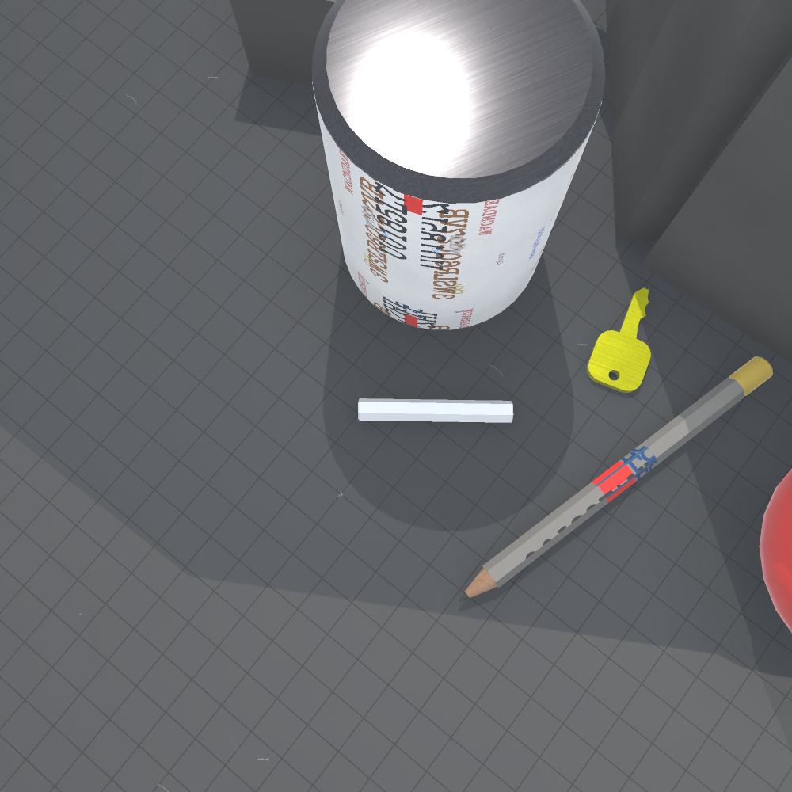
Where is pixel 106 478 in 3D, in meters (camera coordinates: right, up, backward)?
(-0.103, -0.029, -0.290)

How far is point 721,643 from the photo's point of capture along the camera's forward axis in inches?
10.82

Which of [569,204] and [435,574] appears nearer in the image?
[435,574]

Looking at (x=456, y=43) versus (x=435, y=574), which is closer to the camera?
(x=456, y=43)

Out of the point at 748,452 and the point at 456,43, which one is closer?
the point at 456,43

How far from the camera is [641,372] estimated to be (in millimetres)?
293

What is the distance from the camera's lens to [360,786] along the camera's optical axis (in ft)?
0.873

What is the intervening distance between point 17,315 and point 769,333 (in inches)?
10.77

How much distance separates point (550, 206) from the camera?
224mm

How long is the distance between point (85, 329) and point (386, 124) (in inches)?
6.27

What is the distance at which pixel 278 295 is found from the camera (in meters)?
0.305

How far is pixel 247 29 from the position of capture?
0.299 meters

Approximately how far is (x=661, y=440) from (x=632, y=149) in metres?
0.102

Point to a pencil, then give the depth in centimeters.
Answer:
(619, 477), 28.0 centimeters

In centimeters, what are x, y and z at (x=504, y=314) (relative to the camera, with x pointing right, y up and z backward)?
(4.0, 3.0, -30.2)

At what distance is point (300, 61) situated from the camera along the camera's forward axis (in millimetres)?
311

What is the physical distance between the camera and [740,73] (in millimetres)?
206

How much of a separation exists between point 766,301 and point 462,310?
0.102 metres
